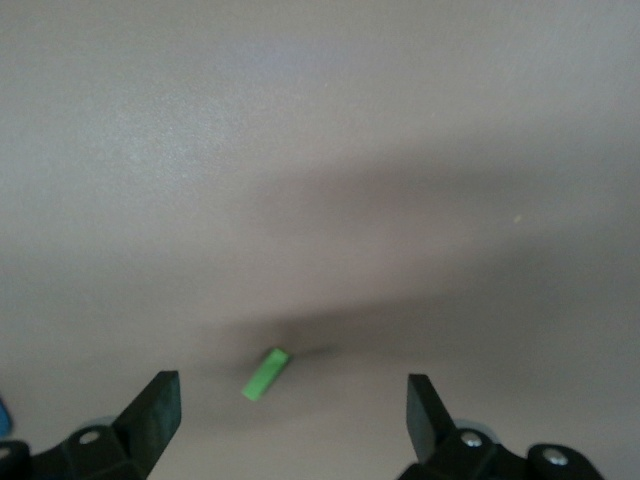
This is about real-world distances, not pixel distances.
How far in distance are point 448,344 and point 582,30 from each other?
0.524 feet

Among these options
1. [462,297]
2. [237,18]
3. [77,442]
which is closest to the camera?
[77,442]

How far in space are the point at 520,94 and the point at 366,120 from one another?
72mm

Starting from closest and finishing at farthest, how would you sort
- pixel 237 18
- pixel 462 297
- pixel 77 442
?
pixel 77 442, pixel 237 18, pixel 462 297

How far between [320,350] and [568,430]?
0.478 ft

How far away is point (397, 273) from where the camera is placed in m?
0.197

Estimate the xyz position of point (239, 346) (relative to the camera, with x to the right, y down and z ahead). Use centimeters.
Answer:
(-4.5, 5.6, 20.8)

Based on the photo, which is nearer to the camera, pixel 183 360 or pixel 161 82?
pixel 161 82

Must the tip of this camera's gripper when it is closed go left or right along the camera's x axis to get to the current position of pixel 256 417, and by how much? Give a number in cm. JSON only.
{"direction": "left", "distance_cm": 2.6}

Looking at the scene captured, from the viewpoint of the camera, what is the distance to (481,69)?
17.5 centimetres

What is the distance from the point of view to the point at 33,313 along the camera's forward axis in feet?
0.682

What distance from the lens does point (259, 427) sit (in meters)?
0.218

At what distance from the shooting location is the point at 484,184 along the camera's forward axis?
0.610 feet

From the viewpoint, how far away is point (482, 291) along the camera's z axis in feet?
0.647

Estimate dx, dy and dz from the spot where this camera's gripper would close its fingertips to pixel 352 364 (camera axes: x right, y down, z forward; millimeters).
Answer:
(27, 6, 44)

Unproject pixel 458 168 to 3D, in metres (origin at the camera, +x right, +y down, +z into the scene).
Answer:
(0.065, -0.035, 0.185)

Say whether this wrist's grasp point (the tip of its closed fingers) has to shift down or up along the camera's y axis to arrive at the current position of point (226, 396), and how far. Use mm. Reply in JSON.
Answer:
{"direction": "down", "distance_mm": 27}

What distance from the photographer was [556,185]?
0.608 ft

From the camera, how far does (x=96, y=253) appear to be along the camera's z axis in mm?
200

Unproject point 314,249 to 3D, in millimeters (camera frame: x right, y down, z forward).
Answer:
(-4, 4, 195)

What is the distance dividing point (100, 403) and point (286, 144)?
18.0 cm

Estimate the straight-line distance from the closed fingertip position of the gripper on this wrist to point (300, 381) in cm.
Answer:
5.0

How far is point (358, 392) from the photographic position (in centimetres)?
21.1

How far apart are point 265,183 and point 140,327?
10.4 cm

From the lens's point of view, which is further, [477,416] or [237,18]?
[477,416]

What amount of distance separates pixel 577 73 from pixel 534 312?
0.381ft

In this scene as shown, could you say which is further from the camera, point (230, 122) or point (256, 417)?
point (256, 417)
